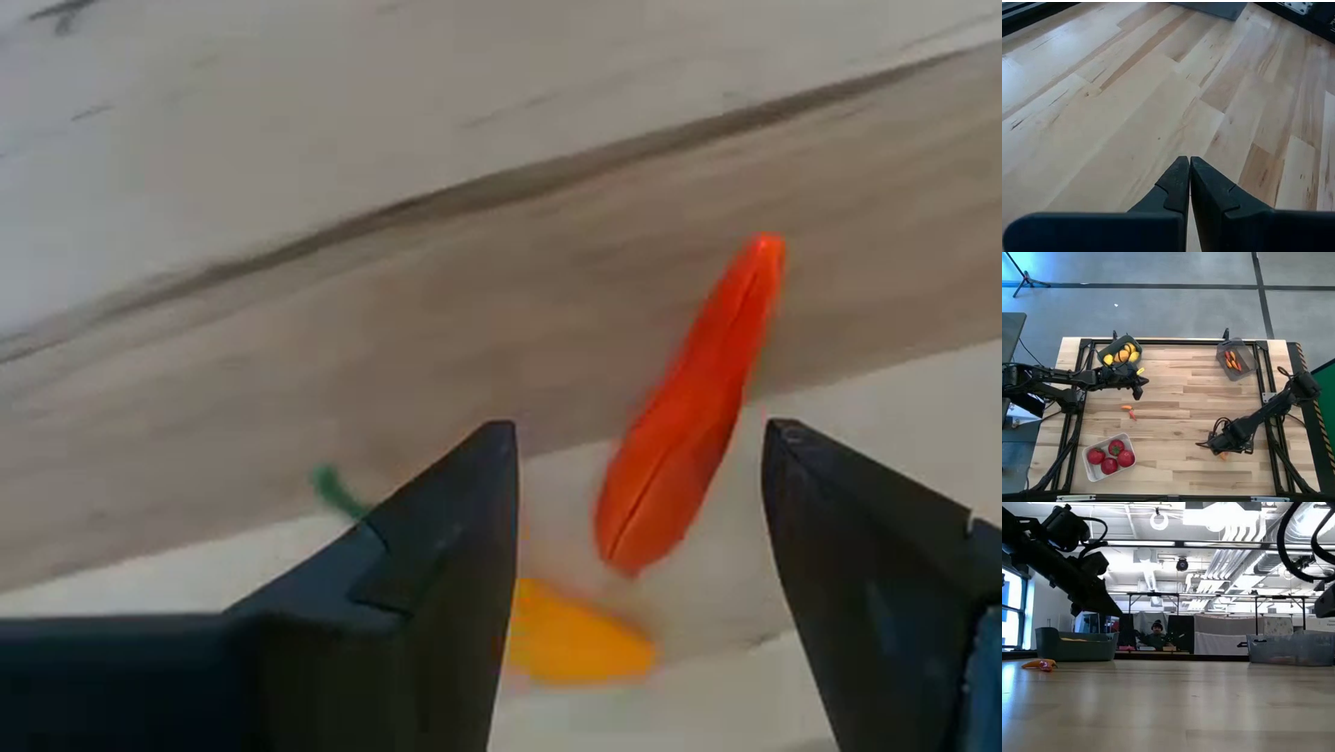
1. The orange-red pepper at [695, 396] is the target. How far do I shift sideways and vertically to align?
5 mm right, then 7 mm up
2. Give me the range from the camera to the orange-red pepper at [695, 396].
109 mm
